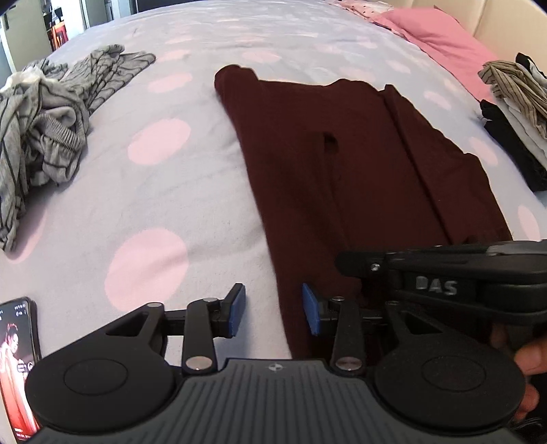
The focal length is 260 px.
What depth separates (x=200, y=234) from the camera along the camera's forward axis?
0.649ft

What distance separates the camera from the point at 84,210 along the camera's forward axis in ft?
0.654

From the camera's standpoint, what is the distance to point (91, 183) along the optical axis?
21.6 cm

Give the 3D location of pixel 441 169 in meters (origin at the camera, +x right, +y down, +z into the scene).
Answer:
(0.202, -0.070, 0.255)

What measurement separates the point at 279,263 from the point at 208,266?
5.5 cm

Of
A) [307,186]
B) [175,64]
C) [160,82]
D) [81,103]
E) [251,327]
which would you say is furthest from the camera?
[175,64]

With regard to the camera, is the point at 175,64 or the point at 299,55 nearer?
the point at 175,64

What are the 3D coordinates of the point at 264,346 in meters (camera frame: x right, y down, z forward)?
(-0.007, 0.080, 0.158)

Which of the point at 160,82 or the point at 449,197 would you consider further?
the point at 160,82

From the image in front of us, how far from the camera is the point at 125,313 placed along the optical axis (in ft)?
0.522

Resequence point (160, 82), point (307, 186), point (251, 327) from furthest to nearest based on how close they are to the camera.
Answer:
point (160, 82) > point (307, 186) > point (251, 327)

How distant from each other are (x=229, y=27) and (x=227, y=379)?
0.785m

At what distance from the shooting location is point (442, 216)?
220 millimetres

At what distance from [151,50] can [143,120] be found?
0.343m

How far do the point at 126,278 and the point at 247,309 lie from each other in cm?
9.9

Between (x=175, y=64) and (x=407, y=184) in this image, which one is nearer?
(x=407, y=184)

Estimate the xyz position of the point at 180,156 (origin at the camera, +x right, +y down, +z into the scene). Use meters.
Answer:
(-0.096, -0.072, 0.240)

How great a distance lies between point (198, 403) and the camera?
1.75 inches

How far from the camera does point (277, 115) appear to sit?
24.7 centimetres

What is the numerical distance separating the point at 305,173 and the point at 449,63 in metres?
0.851

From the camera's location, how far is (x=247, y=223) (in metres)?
0.206

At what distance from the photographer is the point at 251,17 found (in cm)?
64.0

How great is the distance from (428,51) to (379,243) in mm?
926
